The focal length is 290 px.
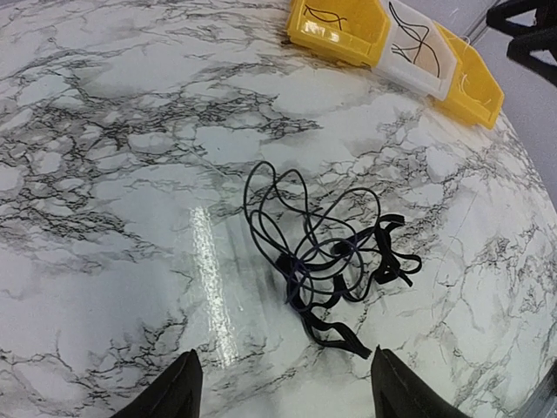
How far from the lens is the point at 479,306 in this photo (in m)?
0.26

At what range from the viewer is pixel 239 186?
23.0cm

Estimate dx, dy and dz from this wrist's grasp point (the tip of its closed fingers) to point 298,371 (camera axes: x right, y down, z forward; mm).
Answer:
(9, 55, 92)

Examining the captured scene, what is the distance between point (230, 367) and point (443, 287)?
0.21m

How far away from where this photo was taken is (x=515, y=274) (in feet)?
1.00

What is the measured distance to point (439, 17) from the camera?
0.54 meters

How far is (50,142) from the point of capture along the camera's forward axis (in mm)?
190

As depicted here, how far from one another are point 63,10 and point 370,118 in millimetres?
439

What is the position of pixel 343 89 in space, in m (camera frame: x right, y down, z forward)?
(0.072, -0.152, 0.329)

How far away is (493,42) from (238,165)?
0.78 m

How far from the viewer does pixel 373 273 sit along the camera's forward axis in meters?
0.23

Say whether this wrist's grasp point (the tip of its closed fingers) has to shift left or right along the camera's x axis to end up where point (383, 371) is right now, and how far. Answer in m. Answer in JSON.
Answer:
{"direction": "right", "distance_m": 0.031}

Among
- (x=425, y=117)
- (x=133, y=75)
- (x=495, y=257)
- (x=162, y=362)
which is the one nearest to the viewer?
(x=162, y=362)

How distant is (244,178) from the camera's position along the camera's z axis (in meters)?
0.23

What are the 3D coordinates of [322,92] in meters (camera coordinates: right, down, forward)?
(0.043, -0.138, 0.313)

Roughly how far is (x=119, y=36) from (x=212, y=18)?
124 millimetres

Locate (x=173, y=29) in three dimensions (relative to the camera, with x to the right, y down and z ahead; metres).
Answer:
(-0.133, -0.224, 0.289)

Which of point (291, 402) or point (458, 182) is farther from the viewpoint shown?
point (458, 182)

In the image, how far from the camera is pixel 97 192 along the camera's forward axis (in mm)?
190

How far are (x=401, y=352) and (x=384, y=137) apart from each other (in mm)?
227

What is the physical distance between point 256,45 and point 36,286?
1.093ft

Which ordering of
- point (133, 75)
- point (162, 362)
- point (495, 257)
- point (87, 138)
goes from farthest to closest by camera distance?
point (495, 257) → point (133, 75) → point (87, 138) → point (162, 362)

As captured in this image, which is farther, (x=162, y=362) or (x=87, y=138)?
(x=87, y=138)

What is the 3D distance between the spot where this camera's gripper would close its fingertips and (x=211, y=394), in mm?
104

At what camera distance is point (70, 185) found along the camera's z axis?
184 millimetres

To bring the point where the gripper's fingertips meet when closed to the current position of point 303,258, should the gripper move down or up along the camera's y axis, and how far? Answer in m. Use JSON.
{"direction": "up", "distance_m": 0.020}

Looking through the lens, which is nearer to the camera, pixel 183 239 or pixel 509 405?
pixel 183 239
